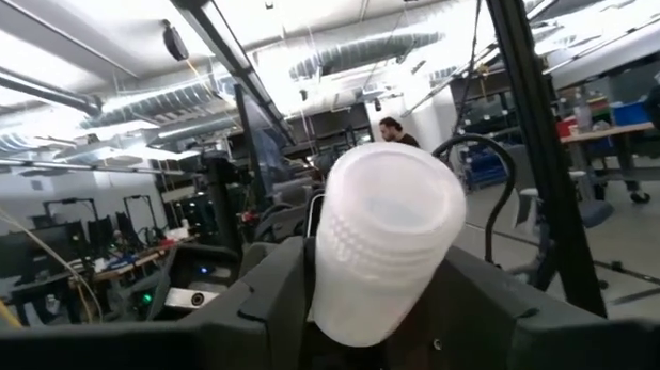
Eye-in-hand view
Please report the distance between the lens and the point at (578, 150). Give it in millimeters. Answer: 3782 millimeters
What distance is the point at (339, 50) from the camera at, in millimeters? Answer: 4166 millimeters
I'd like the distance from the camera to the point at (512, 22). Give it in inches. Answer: 18.8 inches
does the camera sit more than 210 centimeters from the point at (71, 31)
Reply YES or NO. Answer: YES
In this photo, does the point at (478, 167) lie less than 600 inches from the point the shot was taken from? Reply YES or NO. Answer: YES
